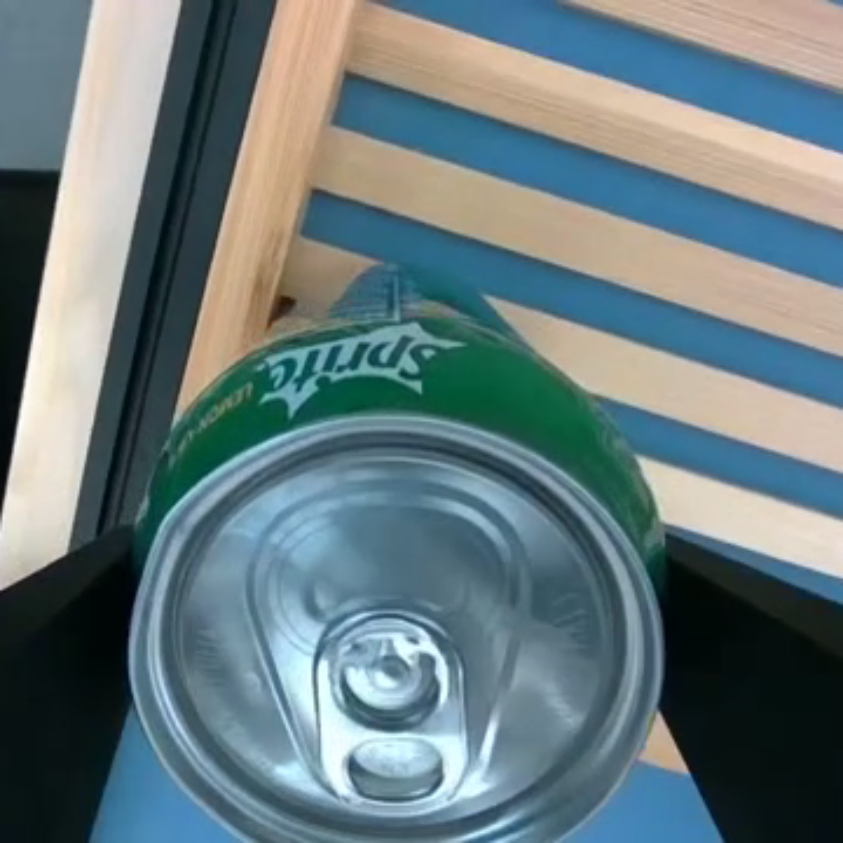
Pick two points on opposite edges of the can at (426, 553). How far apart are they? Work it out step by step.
Actual size ~ 5.6 cm
Endpoints: (139, 553), (661, 553)
Apparent size = 661 - 139 = 522 px
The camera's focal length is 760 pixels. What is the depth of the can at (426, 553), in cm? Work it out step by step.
Depth = focal length * actual size / apparent size = 760 * 5.6 / 522 = 8.2 cm
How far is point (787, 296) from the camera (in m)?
0.172
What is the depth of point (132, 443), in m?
0.192
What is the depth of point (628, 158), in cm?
16.7
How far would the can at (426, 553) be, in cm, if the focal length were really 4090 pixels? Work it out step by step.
Depth = focal length * actual size / apparent size = 4090 * 5.6 / 522 = 43.9 cm
